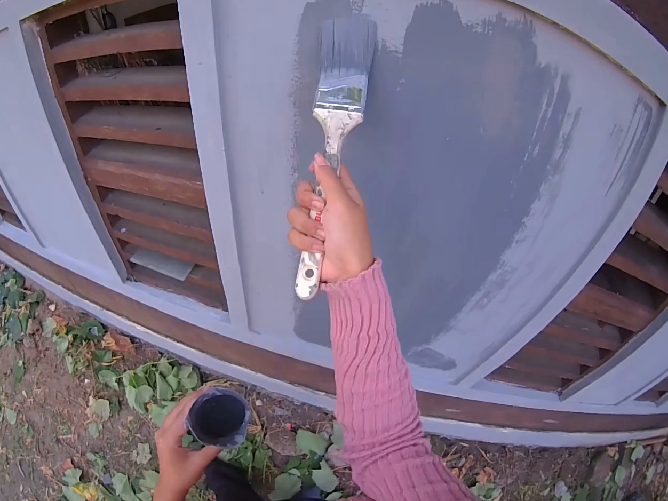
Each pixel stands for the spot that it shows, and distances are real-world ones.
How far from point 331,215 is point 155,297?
2.564ft

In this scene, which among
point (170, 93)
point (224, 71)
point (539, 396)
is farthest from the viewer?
point (539, 396)

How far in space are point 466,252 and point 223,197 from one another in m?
0.38

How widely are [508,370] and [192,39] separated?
38.08 inches

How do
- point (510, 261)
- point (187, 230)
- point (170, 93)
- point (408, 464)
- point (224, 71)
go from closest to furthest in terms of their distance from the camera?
point (408, 464), point (224, 71), point (170, 93), point (510, 261), point (187, 230)

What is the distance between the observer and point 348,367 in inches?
11.76

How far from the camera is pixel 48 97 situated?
1.313ft

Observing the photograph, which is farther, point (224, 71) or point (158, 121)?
point (158, 121)

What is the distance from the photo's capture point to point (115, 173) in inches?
22.15

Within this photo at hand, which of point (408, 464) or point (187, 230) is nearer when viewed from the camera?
point (408, 464)

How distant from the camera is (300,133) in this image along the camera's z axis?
0.40 m

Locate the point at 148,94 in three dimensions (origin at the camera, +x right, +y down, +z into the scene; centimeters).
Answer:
(-28.2, -25.2, 41.6)

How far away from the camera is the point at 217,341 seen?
99.6 cm

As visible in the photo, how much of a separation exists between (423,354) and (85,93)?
0.89m

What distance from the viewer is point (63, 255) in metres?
0.85

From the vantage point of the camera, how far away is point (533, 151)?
1.099 ft

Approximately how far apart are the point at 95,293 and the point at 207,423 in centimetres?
107.5

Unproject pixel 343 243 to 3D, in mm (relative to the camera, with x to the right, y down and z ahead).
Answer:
(8, -6, 263)

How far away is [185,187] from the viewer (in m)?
0.56

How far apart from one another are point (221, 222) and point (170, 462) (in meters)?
0.38

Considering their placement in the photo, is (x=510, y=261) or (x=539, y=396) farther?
(x=539, y=396)

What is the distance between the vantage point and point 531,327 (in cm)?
56.3

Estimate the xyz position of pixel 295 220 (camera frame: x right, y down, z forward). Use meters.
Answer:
(-0.034, -0.026, 0.289)
